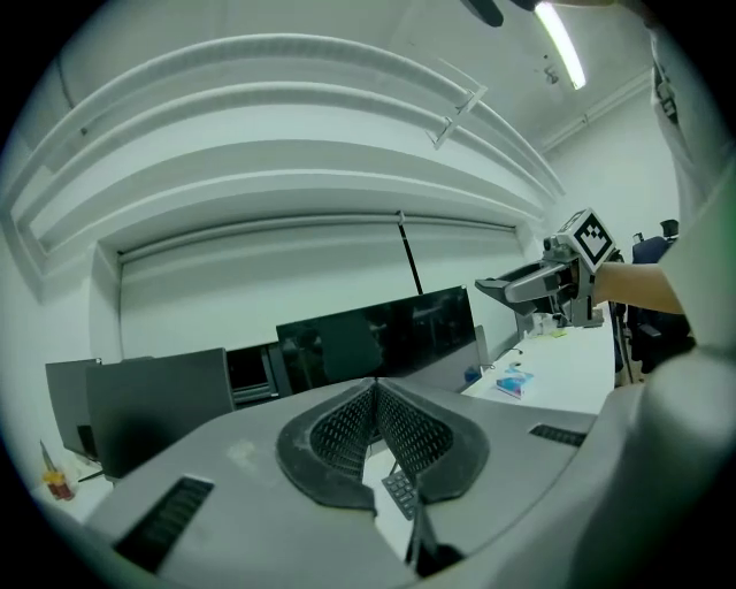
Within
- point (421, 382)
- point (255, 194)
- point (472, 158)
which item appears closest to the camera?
point (421, 382)

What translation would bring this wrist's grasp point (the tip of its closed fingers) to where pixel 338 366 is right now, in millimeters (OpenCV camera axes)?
(-80, 115, 272)

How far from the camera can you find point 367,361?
0.408 m

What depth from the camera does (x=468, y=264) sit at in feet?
4.089

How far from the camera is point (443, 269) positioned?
3.718 ft

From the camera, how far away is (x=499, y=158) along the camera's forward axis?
0.872m

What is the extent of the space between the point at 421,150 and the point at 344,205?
24.10 inches

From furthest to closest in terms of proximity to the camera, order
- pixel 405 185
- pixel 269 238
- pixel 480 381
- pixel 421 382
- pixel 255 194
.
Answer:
pixel 405 185, pixel 269 238, pixel 480 381, pixel 255 194, pixel 421 382

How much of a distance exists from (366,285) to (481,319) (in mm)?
931

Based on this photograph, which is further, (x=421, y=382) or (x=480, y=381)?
(x=480, y=381)

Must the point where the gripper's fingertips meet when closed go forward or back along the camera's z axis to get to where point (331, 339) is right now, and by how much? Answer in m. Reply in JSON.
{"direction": "forward", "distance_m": 0.278}

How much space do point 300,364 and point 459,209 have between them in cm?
141.1

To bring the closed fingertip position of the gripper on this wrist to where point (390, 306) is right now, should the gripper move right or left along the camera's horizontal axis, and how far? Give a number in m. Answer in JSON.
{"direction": "right", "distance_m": 0.047}

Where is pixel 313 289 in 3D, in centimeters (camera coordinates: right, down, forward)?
(-27.2, -2.1, 81.4)

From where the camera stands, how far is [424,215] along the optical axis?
1157 millimetres

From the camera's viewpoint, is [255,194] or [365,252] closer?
[255,194]

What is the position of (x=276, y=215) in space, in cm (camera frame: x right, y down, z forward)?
(-47.9, -40.2, 78.7)

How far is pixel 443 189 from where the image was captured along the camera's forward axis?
3.376 ft

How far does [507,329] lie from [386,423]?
1722 millimetres

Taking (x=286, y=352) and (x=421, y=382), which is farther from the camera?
(x=421, y=382)

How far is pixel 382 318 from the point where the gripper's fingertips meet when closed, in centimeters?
33.6

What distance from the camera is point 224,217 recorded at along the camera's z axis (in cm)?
65.3

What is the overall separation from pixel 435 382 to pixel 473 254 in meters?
1.209

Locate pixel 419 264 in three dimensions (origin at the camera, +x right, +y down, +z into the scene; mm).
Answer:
(311, -188, 1067)

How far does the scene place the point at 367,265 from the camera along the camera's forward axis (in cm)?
93.9

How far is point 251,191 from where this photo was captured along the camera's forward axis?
23.18 inches

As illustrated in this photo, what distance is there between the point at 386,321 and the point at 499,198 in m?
1.865
